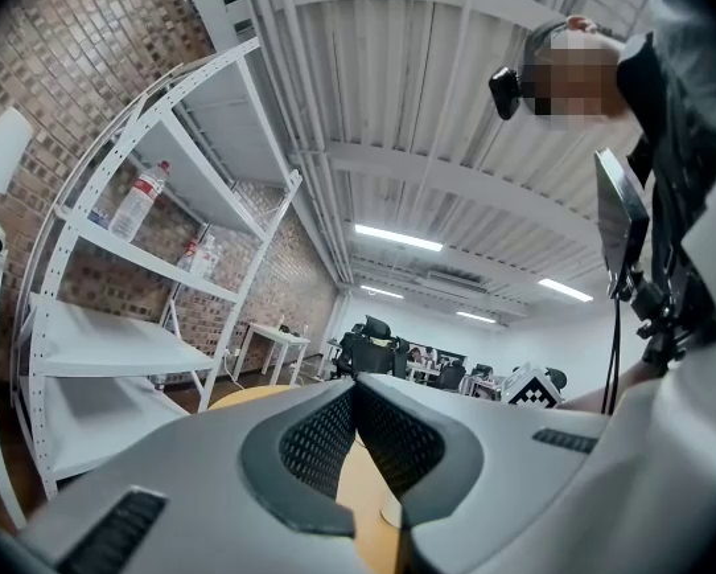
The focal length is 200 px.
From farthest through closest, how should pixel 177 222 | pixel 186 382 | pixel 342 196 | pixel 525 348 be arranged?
1. pixel 525 348
2. pixel 342 196
3. pixel 186 382
4. pixel 177 222

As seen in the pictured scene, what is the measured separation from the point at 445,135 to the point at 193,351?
260.4cm

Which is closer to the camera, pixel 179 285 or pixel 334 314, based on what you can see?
pixel 179 285

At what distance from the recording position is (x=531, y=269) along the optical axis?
298.6 centimetres

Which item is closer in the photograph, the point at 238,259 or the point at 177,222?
the point at 177,222

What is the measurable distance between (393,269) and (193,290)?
3.822m

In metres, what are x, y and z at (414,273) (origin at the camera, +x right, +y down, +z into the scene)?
(1.296, -0.318, 4.496)

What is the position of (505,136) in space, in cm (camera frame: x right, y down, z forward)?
(133.8, -134.8, 129.6)

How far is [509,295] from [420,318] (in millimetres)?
2165

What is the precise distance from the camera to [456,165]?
173.2 cm

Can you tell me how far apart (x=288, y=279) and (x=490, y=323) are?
4.801 meters

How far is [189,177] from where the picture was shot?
65.2 centimetres

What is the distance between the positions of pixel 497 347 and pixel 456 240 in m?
3.228

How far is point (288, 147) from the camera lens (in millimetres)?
1772

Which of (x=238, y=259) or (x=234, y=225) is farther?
(x=238, y=259)

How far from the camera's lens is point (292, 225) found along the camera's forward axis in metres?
2.532

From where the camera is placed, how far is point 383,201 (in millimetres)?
2726

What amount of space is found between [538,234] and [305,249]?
3.518 meters

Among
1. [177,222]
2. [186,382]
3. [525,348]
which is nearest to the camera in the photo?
[177,222]

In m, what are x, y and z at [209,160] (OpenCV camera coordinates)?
(-1.047, -0.889, 1.062)

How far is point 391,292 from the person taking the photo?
4.702 metres

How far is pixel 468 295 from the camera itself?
13.323ft

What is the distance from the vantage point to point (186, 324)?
1308mm
